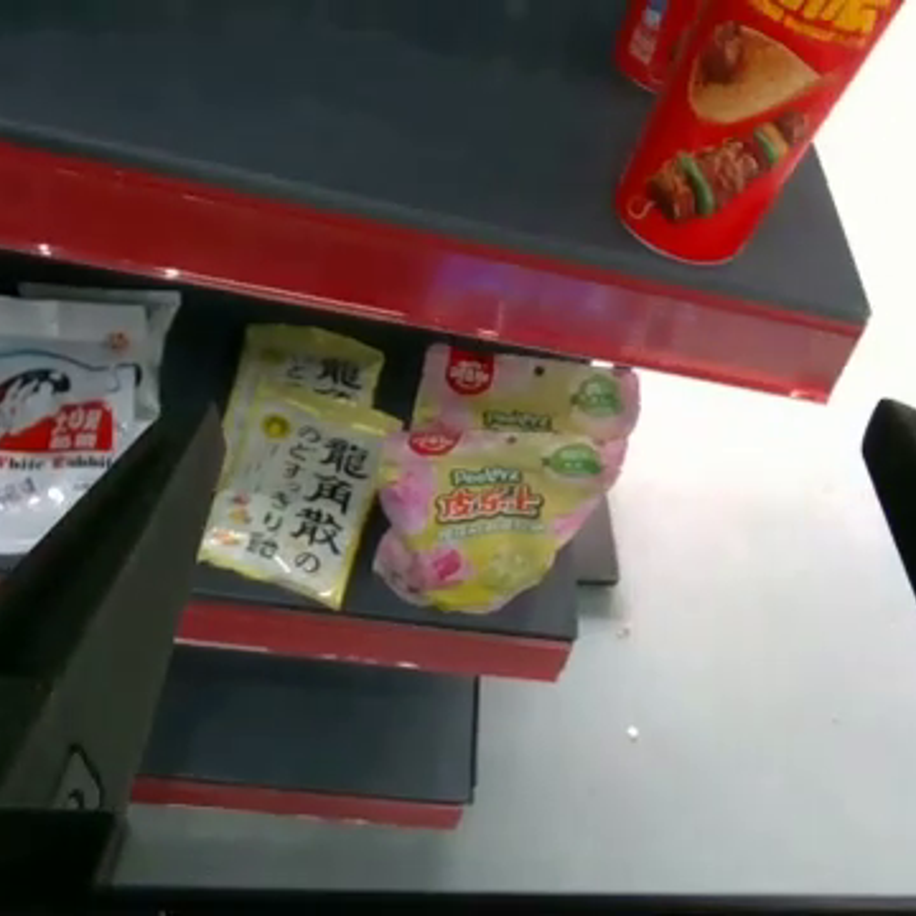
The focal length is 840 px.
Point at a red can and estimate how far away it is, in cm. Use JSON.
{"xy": [774, 52], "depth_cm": 29.9}
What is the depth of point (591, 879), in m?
1.123
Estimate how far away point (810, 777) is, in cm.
130.0
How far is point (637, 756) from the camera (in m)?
1.237
